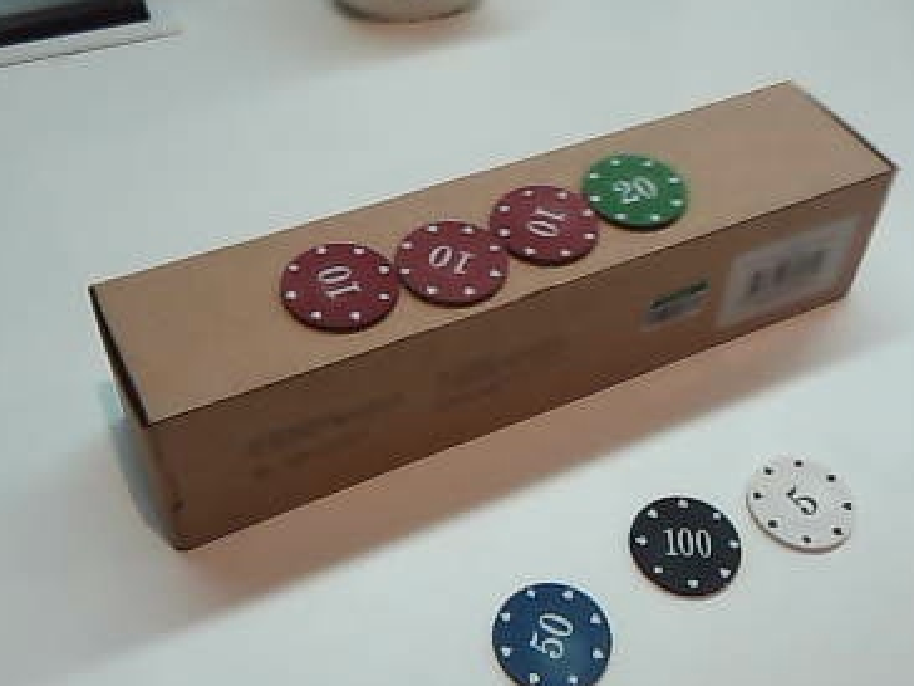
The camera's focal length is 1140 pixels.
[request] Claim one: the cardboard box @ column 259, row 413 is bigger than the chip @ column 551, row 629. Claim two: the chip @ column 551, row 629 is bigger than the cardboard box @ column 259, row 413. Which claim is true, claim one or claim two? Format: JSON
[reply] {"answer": "claim one"}
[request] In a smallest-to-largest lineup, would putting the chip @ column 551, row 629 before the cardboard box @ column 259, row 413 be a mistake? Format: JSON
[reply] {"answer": "no"}
